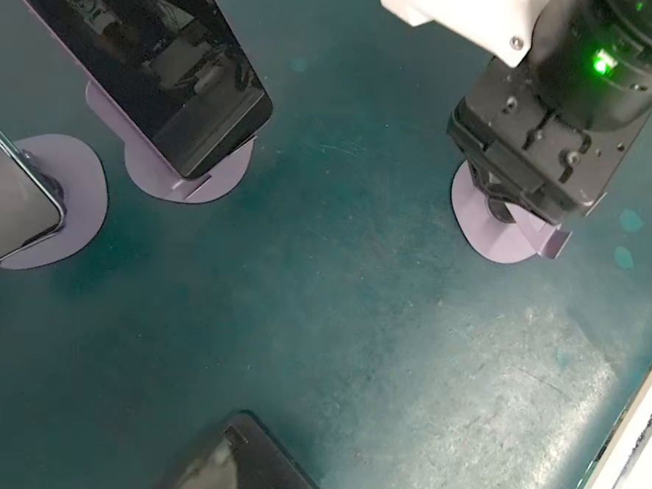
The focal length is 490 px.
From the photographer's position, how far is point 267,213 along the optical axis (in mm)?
372

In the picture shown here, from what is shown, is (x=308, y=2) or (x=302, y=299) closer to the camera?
(x=302, y=299)

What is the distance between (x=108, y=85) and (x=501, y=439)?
303 millimetres

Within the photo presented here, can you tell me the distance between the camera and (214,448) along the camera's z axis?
0.102 meters

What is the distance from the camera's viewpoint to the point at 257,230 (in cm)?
37.1

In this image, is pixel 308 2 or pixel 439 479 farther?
pixel 308 2

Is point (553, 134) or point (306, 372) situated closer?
point (553, 134)

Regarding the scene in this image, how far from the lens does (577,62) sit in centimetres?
14.7

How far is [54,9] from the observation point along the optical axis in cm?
24.6

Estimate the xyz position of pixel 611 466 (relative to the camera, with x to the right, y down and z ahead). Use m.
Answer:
(0.196, 0.145, 0.320)

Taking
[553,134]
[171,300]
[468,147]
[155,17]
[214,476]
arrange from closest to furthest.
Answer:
1. [214,476]
2. [553,134]
3. [468,147]
4. [155,17]
5. [171,300]

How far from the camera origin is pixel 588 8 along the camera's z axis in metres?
0.133

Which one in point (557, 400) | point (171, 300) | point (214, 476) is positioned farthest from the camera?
point (171, 300)

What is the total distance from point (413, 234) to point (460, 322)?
0.221 ft

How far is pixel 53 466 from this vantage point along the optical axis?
1.201ft

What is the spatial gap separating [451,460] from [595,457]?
0.330 feet

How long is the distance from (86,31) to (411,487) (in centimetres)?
30.0

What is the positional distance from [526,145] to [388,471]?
238 mm

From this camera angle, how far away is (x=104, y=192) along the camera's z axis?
0.385 metres

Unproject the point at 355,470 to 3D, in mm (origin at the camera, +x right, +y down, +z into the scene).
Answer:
(23, 135, 342)

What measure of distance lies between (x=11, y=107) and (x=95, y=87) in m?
0.163

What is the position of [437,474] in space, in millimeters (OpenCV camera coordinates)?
(76, 141, 335)

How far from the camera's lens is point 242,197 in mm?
376
